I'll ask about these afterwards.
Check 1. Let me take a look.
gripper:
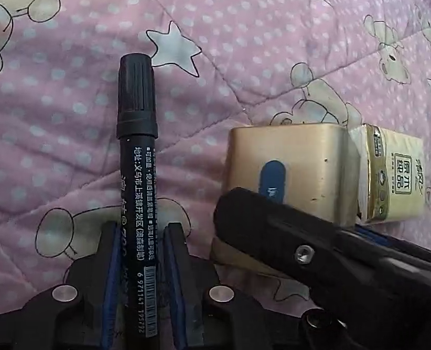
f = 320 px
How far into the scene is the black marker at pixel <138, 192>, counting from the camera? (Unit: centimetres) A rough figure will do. 11 centimetres.
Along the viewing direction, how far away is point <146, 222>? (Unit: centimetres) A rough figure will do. 11 centimetres.
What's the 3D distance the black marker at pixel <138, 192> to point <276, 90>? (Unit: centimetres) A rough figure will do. 9 centimetres.
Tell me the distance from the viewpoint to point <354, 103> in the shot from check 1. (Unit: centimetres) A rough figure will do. 19 centimetres.
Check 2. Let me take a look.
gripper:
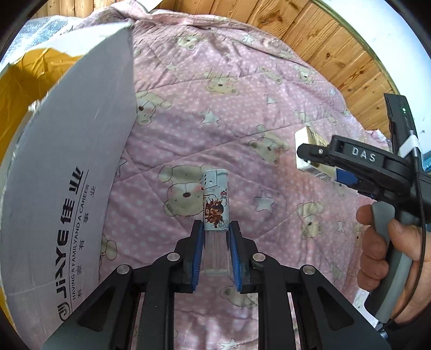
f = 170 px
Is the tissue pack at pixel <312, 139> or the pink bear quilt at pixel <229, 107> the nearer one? The tissue pack.
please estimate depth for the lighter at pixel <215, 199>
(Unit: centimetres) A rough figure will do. 12 centimetres.
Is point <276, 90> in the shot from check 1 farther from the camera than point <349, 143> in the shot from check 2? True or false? True.
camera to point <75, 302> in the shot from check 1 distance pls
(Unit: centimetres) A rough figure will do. 7 centimetres.
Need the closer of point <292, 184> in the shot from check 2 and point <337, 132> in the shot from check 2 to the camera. Point <292, 184> in the shot from check 2.
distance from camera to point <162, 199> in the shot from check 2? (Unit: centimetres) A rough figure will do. 16 centimetres.
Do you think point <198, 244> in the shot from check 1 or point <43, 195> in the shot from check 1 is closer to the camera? Point <43, 195> in the shot from check 1.
